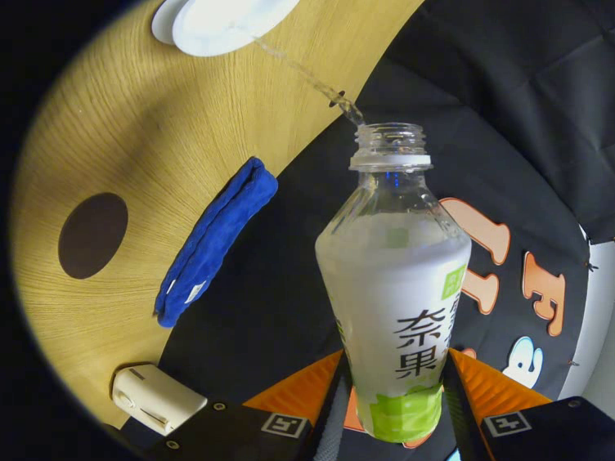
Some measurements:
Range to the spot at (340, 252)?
3.2 in.

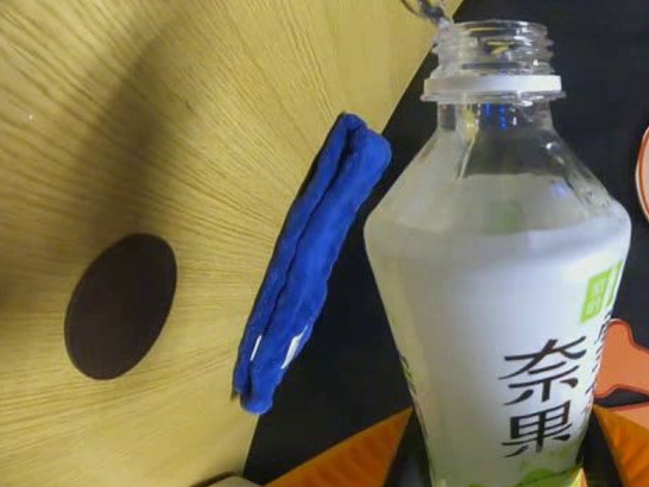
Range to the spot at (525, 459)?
3.5 in.

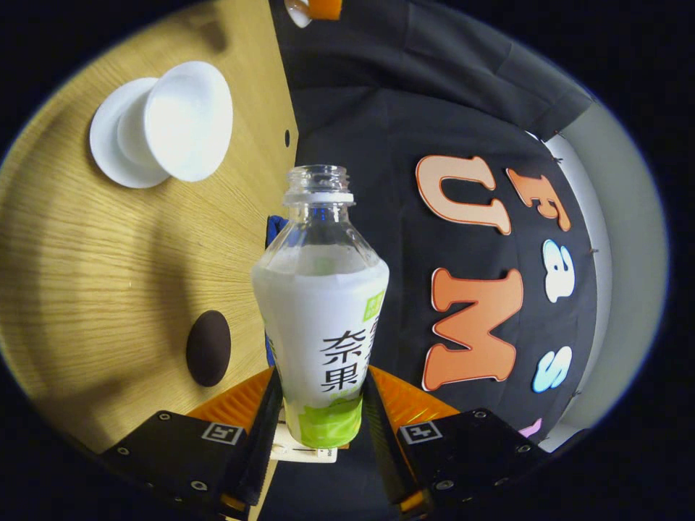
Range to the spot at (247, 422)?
2.6 in.

